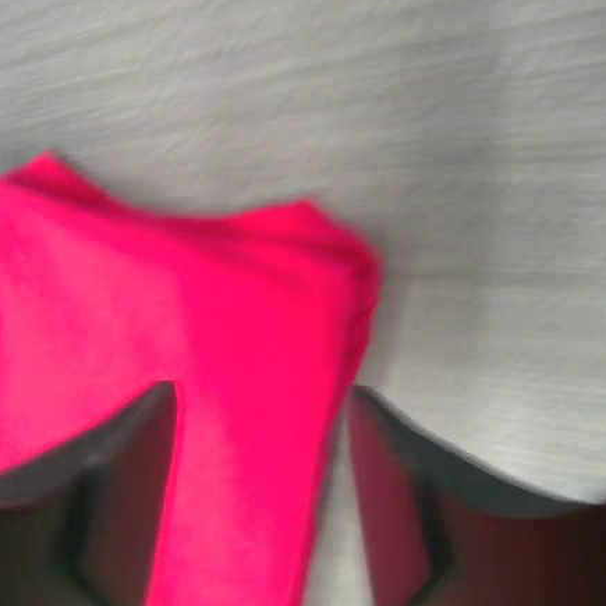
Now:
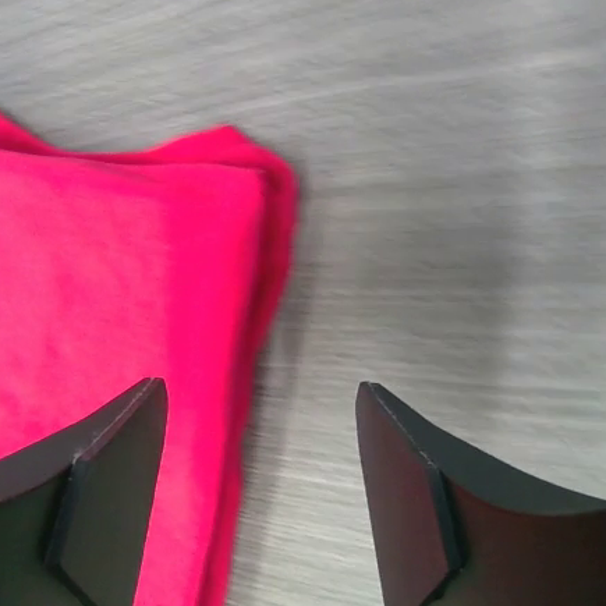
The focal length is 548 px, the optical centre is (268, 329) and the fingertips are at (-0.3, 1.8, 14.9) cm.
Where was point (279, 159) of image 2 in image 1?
[361, 238]
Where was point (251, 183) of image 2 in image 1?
[339, 271]
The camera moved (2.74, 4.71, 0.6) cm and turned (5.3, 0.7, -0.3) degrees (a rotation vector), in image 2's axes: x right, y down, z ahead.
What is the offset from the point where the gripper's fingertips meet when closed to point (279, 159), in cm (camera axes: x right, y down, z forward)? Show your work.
In image 1: (361, 238)
Lens distortion: small
Corrected for the turn = (361, 238) rotated by (-5.3, -0.7, 0.3) degrees = (353, 290)
Parallax in y = 290 - 159 = 131 px
Pixels from centre = 290 - 329 = -39 px
Depth = (focal length * move down - pixels from centre * move ahead) / parallax = (548 * 4.71 - (-39) * 0.6) / 131 = (2581.08 - (-23.4)) / 131 = 2604.48 / 131 = 19.9 cm
Right of the camera = (x - centre x) * depth / focal length = (279 - 268) * 19.9 / 548 = 0.4 cm
Down from the camera = (y - centre y) * depth / focal length = (159 - 329) * 19.9 / 548 = -6.2 cm
From the fingertips = (right, down, depth) - fingertips = (0.4, -6.2, 19.9) - (-0.3, 1.8, 14.9) = (0.7, -8.0, 5.0) cm
Between the fingers? no
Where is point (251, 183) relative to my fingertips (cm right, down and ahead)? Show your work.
In image 1: (339, 271)
Lens distortion: small
Corrected for the turn = (339, 271) rotated by (-5.3, -0.7, 0.3) degrees = (332, 322)
Parallax in y = 322 - 183 = 139 px
Pixels from centre = 322 - 329 = -7 px
Depth = (focal length * move down - pixels from centre * move ahead) / parallax = (548 * 4.71 - (-7) * 0.6) / 139 = (2581.08 - (-4.2)) / 139 = 2585.28 / 139 = 18.6 cm
Right of the camera = (x - centre x) * depth / focal length = (251 - 268) * 18.6 / 548 = -0.6 cm
Down from the camera = (y - centre y) * depth / focal length = (183 - 329) * 18.6 / 548 = -5.0 cm
From the fingertips = (right, down, depth) - fingertips = (-0.6, -5.0, 18.6) - (-0.3, 1.8, 14.9) = (-0.3, -6.8, 3.7) cm
Between the fingers? no
